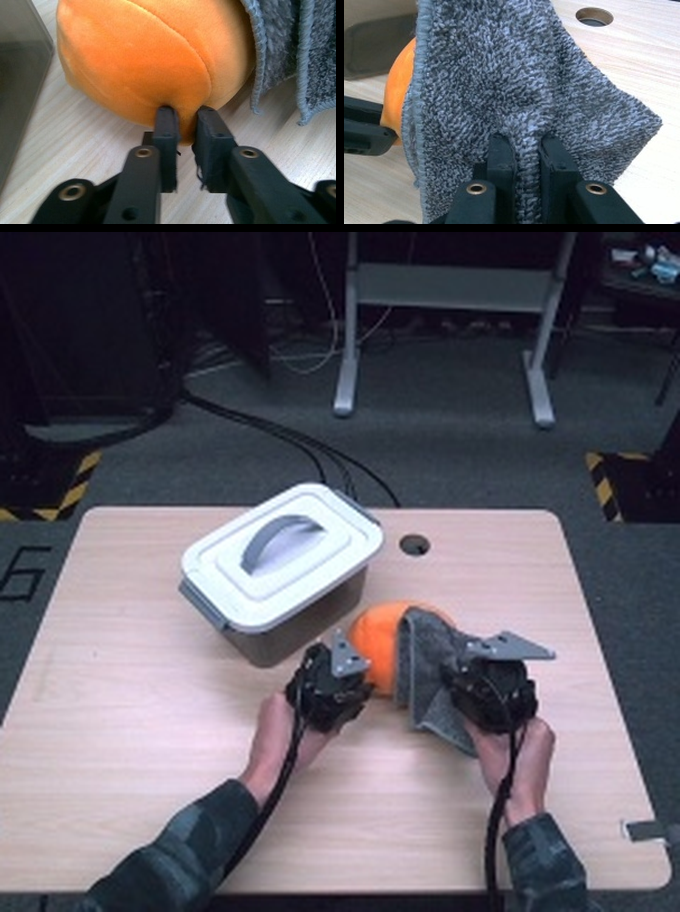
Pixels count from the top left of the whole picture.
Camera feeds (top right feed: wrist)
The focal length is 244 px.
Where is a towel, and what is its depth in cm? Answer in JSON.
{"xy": [516, 72], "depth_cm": 9.5}
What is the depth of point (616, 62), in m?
0.273
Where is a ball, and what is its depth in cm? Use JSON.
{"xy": [398, 84], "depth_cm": 15.3}
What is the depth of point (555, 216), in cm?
7.8
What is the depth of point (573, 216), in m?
0.073
